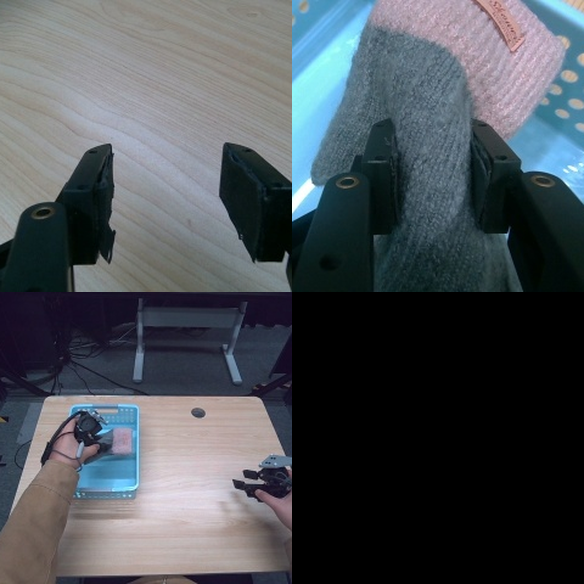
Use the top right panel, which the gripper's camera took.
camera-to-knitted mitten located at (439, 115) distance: 0.090 meters
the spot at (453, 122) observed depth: 0.091 meters
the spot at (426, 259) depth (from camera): 0.080 meters
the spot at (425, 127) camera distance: 0.089 meters
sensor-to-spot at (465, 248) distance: 0.083 meters
